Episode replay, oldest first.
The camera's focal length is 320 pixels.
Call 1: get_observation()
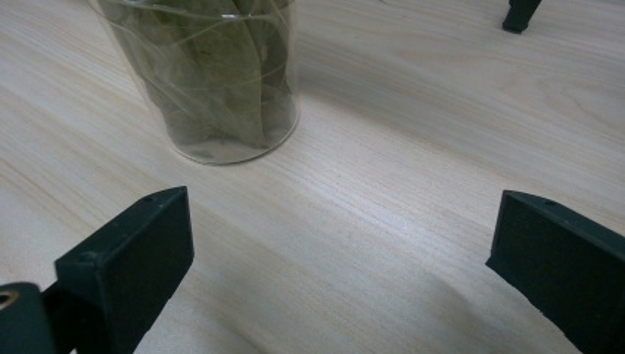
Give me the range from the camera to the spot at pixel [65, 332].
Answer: Around 5.2 cm.
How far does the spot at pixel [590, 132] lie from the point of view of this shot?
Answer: Depth: 14.8 cm.
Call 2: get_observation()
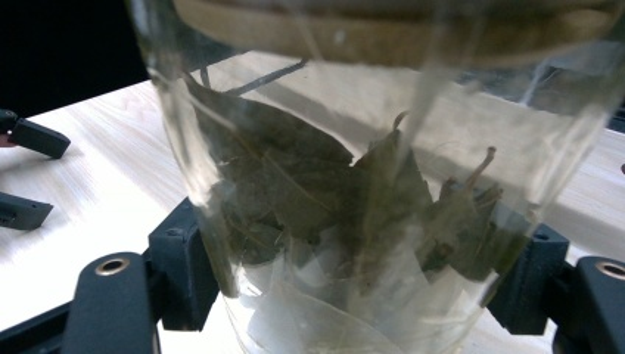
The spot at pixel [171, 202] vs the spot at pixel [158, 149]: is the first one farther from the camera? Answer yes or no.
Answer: No.
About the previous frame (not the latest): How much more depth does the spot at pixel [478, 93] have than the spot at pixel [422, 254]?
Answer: 5.0 cm more distance.
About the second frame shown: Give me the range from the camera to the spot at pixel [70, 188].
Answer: Close to 27.7 cm.
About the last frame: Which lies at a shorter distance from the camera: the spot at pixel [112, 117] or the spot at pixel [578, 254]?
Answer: The spot at pixel [578, 254] is closer to the camera.
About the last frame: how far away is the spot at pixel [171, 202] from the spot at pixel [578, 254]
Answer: Around 31.8 cm, point to point.
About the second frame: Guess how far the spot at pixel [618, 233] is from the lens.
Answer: Depth: 25.3 cm.
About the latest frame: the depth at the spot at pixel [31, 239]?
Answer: The depth is 23.4 cm.
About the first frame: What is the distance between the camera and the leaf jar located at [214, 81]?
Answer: Depth: 10.6 cm.
